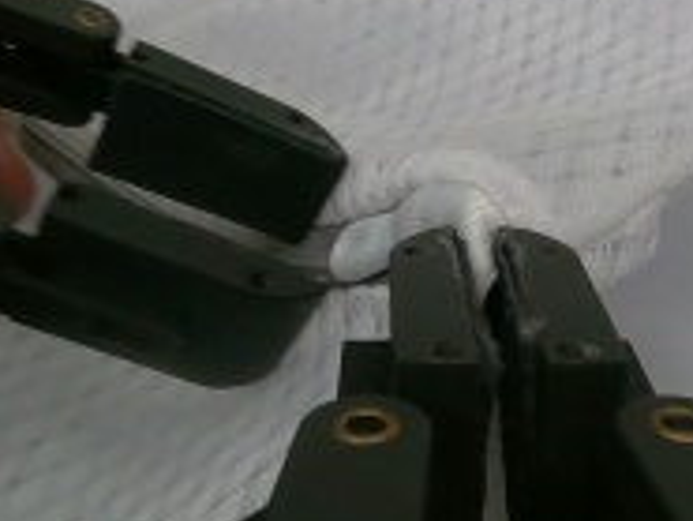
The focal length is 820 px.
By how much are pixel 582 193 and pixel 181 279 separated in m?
0.075

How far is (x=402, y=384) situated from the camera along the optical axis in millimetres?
77

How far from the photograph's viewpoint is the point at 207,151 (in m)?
0.129

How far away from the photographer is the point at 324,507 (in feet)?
0.199

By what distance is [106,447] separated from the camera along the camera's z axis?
161mm

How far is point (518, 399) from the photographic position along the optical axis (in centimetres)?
7.9

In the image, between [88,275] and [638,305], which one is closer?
[88,275]

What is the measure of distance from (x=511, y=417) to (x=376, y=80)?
116mm

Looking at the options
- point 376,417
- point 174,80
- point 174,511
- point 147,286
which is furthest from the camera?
point 174,511

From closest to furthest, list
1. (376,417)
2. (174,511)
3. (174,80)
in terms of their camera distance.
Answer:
(376,417) < (174,80) < (174,511)

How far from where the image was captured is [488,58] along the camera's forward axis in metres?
0.176

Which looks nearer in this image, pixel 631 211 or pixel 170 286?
pixel 170 286

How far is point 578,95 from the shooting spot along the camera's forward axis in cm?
16.6

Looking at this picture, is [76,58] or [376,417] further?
[76,58]

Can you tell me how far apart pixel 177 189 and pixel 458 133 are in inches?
2.32

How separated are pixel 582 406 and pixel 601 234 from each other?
66 millimetres

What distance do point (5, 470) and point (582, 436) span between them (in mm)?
128

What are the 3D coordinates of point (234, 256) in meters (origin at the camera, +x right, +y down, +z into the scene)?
(-0.013, 0.000, 0.097)

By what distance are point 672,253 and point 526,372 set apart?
103 mm

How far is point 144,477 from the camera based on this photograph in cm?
15.6

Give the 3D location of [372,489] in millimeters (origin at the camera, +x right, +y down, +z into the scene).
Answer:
(2, 18, 62)

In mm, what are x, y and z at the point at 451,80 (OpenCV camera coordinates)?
(23, -39, 177)

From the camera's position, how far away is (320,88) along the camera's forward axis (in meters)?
0.186
